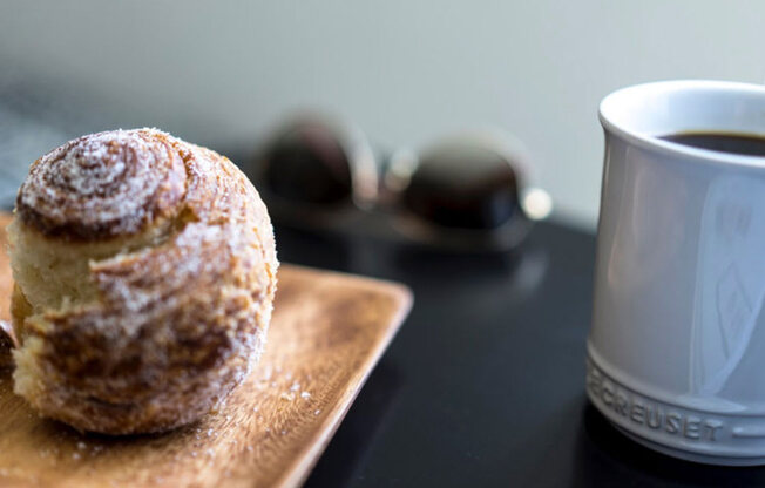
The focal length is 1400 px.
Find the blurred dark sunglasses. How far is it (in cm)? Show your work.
Position in the image: (399, 187)
Opposite edges: (246, 168), (549, 203)
Apparent span = √((549 - 246)² + (203 - 168)²) = 305 px
Physical span ≈ 13.4 cm
Depth = focal length · physical span / apparent span = 1400 · 13.4 / 305 = 61.5 cm
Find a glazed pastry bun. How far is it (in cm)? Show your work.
Position in the image: (137, 282)
Opposite edges: (116, 432), (158, 131)
Apparent span = √((158 - 116)² + (432 - 131)²) = 304 px
Physical span ≈ 8.8 cm
Depth = focal length · physical span / apparent span = 1400 · 8.8 / 304 = 40.5 cm
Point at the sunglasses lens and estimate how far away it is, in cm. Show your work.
Position in the image: (464, 189)
Opposite edges: (407, 187), (518, 190)
Apparent span = √((518 - 407)² + (190 - 187)²) = 111 px
Physical span ≈ 4.7 cm
Depth = focal length · physical span / apparent span = 1400 · 4.7 / 111 = 59.3 cm
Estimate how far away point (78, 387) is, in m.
0.40
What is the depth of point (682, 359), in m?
0.43
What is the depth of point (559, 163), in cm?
80.9
